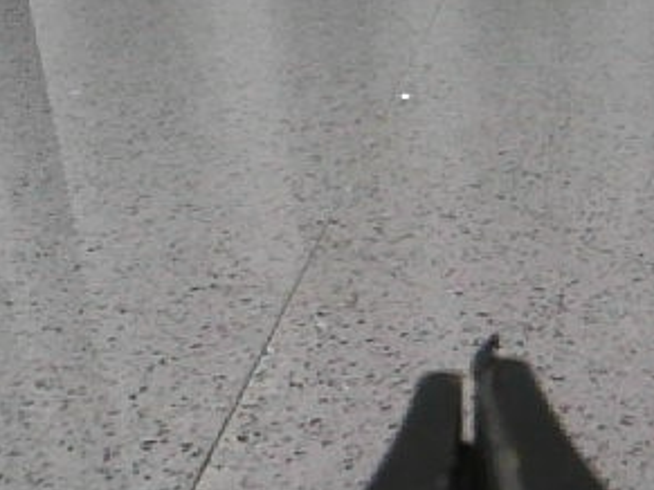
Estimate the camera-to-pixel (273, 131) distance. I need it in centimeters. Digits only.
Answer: 48.3
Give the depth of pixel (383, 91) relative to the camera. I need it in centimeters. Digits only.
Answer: 51.8
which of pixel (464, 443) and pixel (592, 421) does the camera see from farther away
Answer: pixel (592, 421)
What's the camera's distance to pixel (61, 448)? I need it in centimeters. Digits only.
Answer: 29.3
